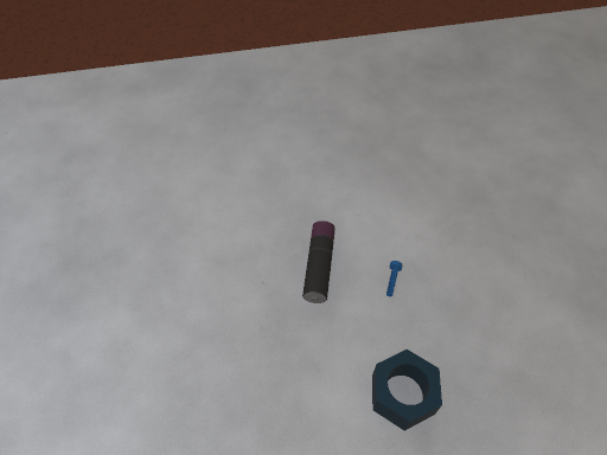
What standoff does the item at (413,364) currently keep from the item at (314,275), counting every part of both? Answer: 4.8 cm
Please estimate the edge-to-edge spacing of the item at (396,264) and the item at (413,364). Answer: 3.8 cm
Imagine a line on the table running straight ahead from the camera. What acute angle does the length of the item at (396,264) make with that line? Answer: 15°
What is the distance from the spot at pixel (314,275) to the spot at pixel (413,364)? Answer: 7.3 cm
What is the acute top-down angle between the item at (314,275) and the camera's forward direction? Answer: 6°
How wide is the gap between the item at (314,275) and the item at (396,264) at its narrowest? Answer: 3.4 cm
